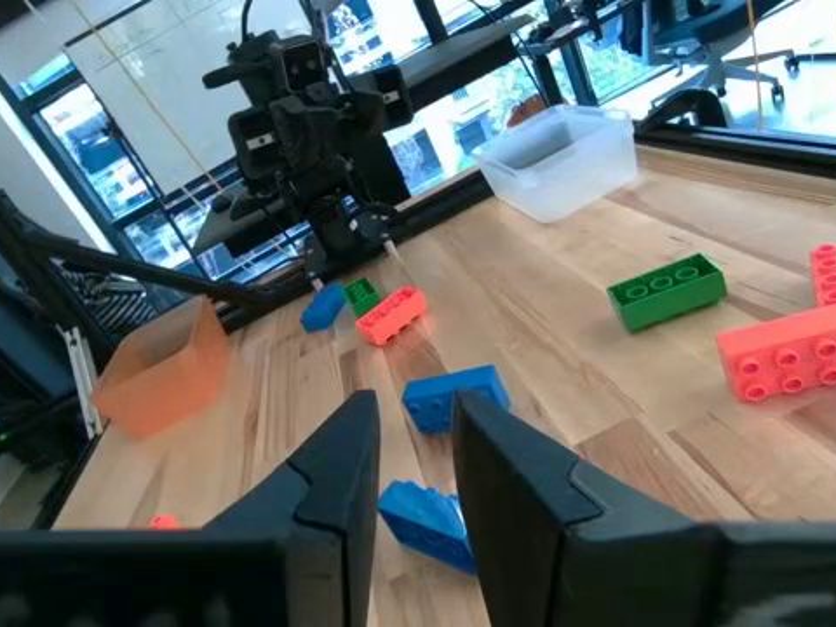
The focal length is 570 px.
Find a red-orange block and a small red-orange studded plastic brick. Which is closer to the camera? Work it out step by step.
Red-orange block: pixel (821, 347), depth ≈ 26.2 cm
Small red-orange studded plastic brick: pixel (403, 305), depth ≈ 53.1 cm
Compare the depths: 26.2 < 53.1
Answer: red-orange block
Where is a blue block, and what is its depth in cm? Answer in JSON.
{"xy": [418, 512], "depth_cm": 28.8}
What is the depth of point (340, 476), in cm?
7.1
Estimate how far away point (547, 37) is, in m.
2.285
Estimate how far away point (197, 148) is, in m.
3.097
